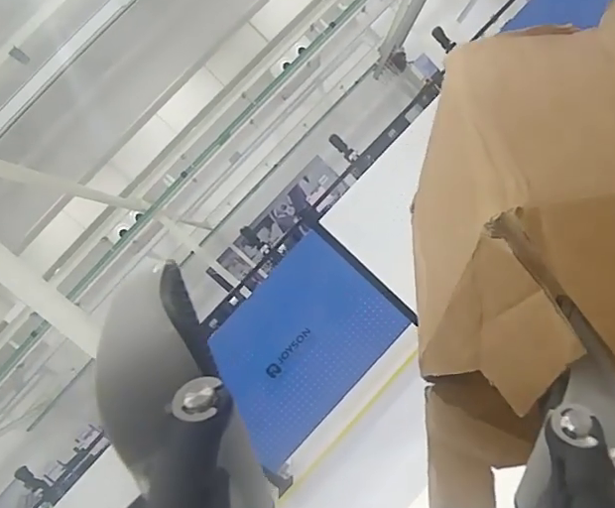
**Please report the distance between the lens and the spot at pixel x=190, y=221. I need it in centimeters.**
617.4

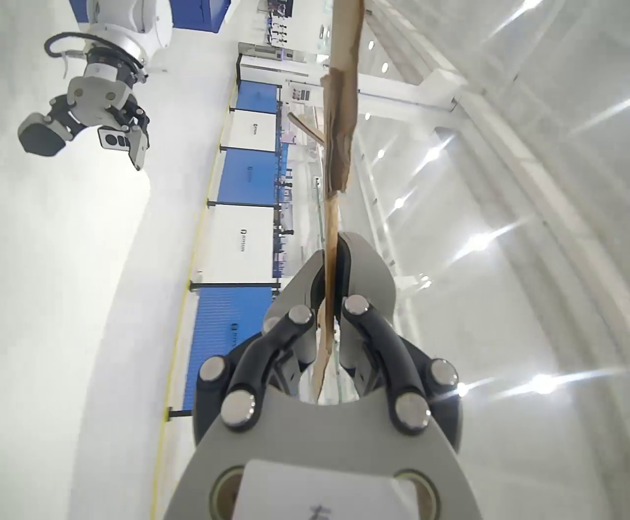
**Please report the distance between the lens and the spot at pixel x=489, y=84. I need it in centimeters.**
388.1

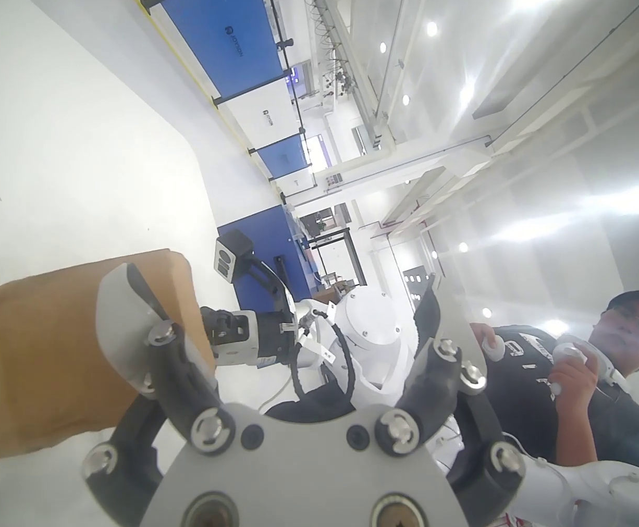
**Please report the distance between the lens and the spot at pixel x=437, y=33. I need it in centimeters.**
415.7

